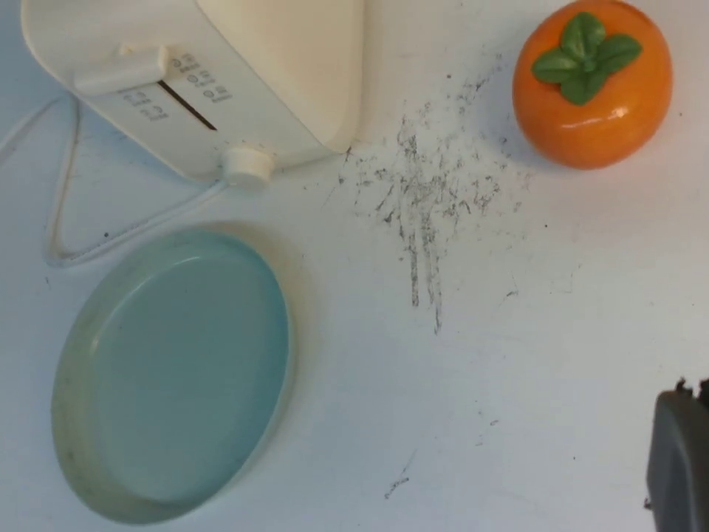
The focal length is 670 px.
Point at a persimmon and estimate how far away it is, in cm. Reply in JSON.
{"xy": [591, 86], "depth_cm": 33.4}
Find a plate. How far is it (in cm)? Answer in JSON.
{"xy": [174, 364], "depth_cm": 45.6}
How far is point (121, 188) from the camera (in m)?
0.549
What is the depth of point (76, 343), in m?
0.479
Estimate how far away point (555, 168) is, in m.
0.395
